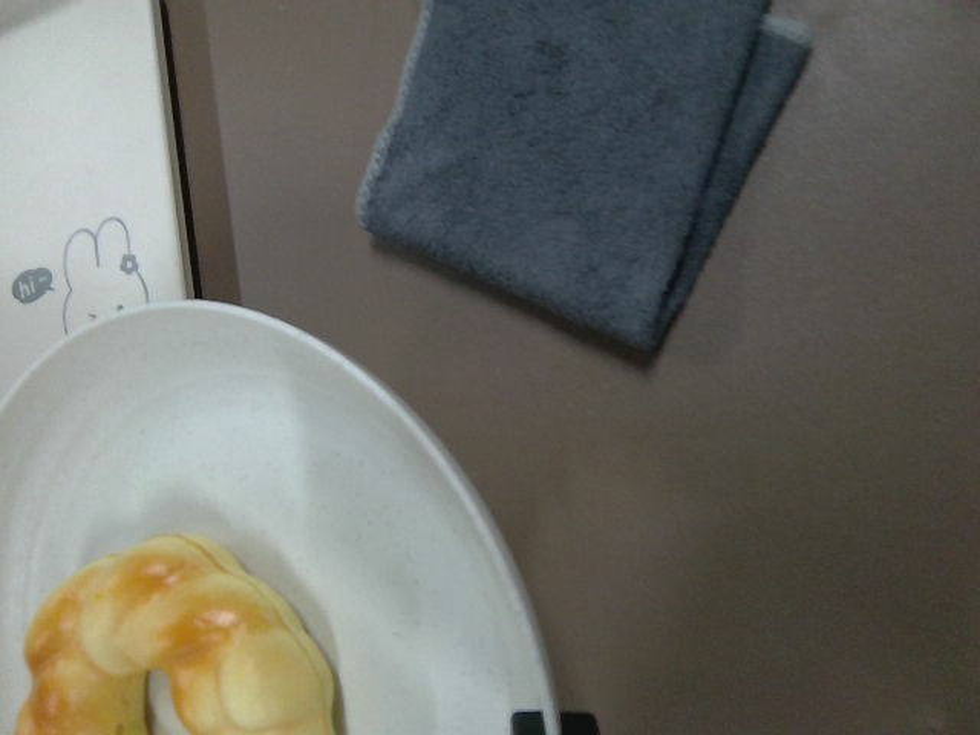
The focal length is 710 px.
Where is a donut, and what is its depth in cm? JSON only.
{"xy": [172, 605], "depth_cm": 17.9}
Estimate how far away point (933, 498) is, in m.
0.216
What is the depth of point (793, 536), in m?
0.231
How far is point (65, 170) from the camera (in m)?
0.353
